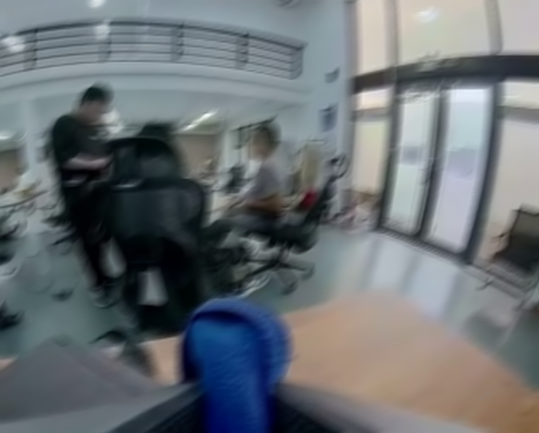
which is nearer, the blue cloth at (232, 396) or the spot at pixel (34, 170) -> The blue cloth at (232, 396) is closer.
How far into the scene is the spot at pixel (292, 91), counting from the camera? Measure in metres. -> Roughly 5.24 m.
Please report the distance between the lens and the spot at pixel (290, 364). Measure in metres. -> Around 0.36 m.
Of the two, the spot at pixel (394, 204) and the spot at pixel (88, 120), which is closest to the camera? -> The spot at pixel (88, 120) is the nearer one.
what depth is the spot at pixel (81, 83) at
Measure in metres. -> Looks like 3.41 m.
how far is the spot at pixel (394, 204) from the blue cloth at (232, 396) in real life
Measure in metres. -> About 4.45 m apart.
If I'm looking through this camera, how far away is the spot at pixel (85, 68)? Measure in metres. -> Roughly 3.34 m.
